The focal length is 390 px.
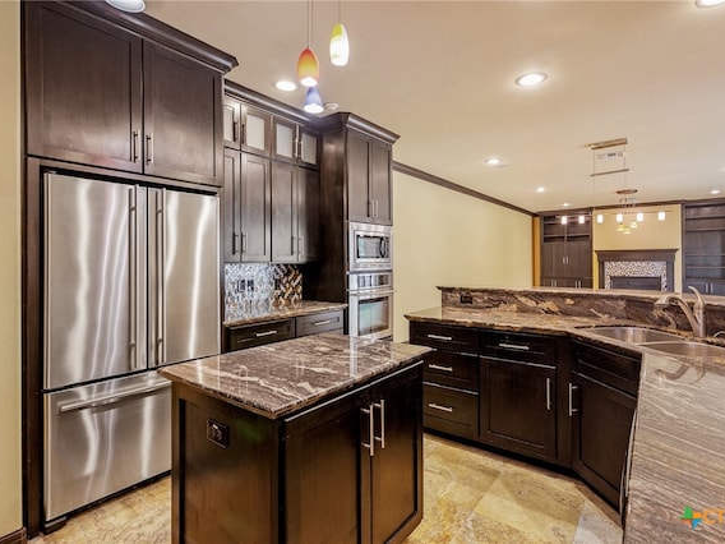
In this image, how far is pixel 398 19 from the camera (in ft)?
6.91

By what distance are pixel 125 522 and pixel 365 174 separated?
10.4ft

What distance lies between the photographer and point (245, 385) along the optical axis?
1.42 meters

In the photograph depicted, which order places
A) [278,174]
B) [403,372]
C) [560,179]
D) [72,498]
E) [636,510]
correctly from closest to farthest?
[636,510] → [403,372] → [72,498] → [278,174] → [560,179]

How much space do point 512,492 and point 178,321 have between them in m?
2.29

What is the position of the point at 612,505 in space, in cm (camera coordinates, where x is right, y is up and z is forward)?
(138, -128, 209)

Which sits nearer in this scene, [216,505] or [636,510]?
[636,510]

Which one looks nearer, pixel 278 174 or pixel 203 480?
pixel 203 480

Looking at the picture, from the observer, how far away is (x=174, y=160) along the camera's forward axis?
2.49 m

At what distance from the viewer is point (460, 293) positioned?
369 cm

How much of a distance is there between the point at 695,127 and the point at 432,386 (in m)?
3.58

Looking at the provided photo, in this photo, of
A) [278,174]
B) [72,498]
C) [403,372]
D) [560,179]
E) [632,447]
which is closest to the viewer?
[632,447]

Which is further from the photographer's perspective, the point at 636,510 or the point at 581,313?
the point at 581,313

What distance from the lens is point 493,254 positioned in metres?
7.98

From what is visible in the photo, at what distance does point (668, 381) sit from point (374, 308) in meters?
2.82

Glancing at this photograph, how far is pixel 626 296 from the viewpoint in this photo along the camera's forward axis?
2750 millimetres

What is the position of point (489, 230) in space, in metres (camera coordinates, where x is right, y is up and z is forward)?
(2.58, 0.84, 7.76)

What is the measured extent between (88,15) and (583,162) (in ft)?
17.2

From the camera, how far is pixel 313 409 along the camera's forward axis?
1330 mm

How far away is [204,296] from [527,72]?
267 centimetres

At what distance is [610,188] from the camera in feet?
21.9

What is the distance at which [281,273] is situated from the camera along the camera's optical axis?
3870mm

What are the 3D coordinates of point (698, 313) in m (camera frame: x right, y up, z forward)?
(1.95, -0.24, 2.17)
